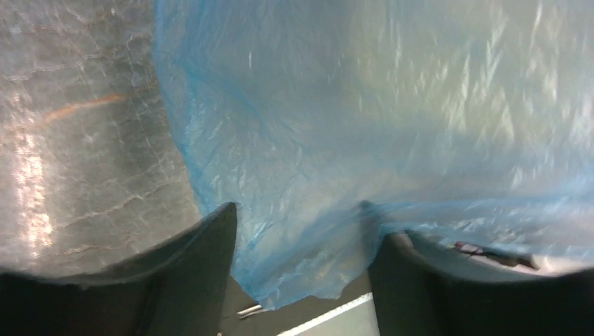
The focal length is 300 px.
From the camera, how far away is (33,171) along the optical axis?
0.220 m

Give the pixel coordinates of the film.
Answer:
(365, 140)

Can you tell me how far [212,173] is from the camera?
0.825ft

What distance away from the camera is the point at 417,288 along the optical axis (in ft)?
0.247

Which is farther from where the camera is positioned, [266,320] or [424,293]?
[266,320]

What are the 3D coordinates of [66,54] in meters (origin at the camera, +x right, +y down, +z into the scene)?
(-0.172, -0.084, 0.219)

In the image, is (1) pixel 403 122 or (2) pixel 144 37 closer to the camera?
(2) pixel 144 37

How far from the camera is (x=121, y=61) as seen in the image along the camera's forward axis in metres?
0.239

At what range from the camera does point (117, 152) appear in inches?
9.78

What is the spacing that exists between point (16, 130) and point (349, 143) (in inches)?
9.86

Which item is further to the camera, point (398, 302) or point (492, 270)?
point (398, 302)

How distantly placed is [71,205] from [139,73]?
11.9cm

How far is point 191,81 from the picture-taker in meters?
0.243

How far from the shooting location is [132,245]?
267 millimetres

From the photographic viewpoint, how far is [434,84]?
0.936ft

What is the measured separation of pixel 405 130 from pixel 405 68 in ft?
0.187

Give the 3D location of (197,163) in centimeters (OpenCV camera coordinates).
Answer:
(-8.7, -0.5, 25.3)

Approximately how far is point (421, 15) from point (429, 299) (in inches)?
10.88
